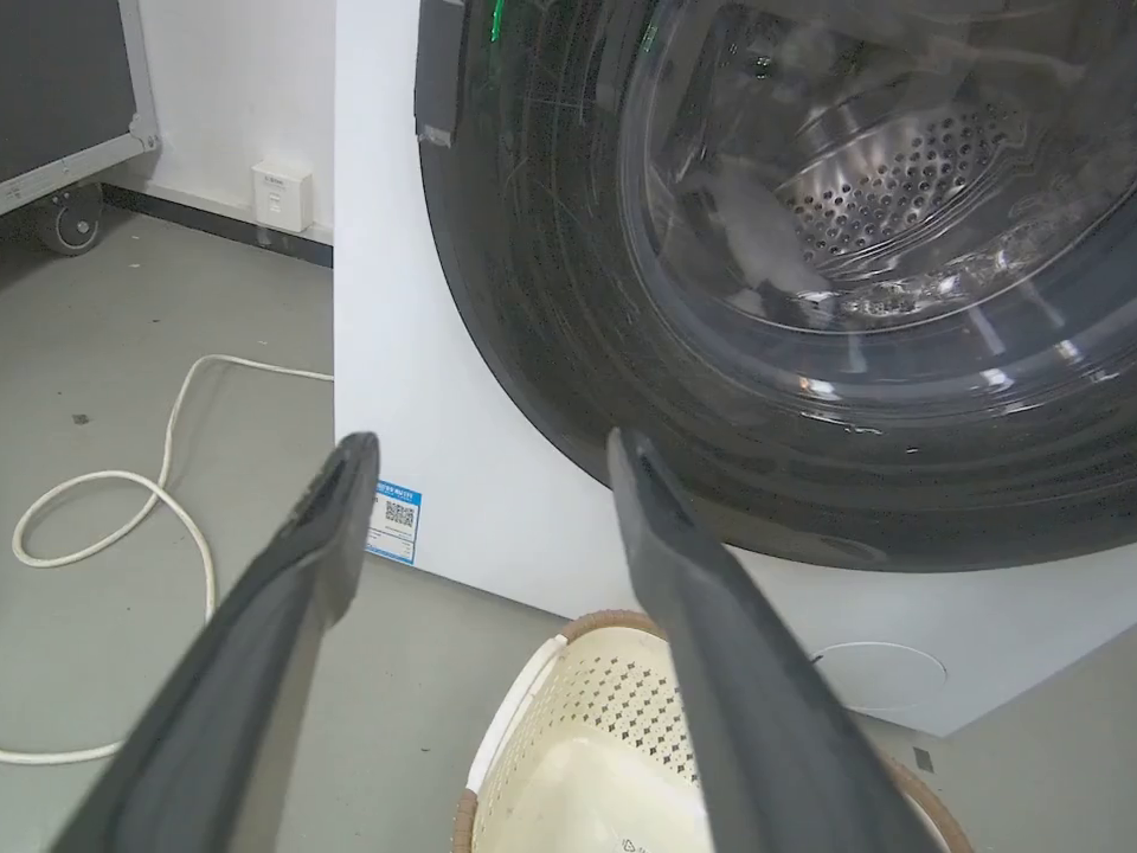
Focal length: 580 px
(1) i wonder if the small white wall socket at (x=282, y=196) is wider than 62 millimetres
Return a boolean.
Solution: true
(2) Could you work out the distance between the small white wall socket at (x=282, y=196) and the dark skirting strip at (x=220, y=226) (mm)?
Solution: The direct distance between the small white wall socket at (x=282, y=196) and the dark skirting strip at (x=220, y=226) works out to 190 millimetres.
